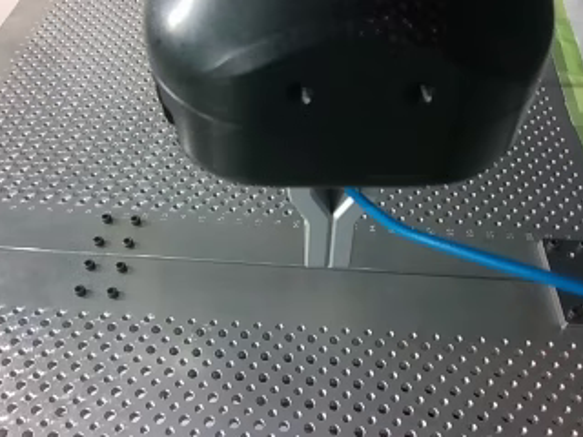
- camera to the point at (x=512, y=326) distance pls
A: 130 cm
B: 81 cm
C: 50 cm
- C
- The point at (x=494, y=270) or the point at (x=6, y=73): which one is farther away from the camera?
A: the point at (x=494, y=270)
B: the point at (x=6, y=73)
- B
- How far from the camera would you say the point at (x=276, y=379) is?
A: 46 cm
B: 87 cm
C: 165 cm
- A
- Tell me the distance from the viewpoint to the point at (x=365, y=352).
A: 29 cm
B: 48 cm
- B
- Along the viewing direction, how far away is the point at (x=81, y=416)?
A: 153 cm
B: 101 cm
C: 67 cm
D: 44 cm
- D
